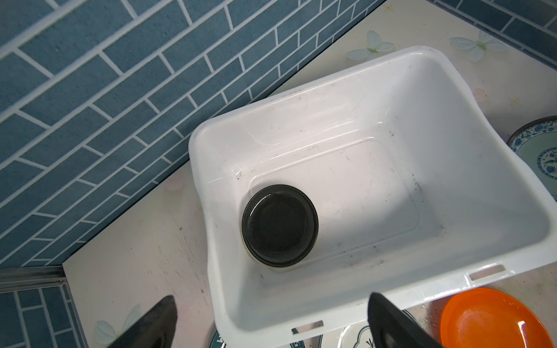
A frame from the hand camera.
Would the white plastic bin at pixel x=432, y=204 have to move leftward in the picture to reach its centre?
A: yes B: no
A
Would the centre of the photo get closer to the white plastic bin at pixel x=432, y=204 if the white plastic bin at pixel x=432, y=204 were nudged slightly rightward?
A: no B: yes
A
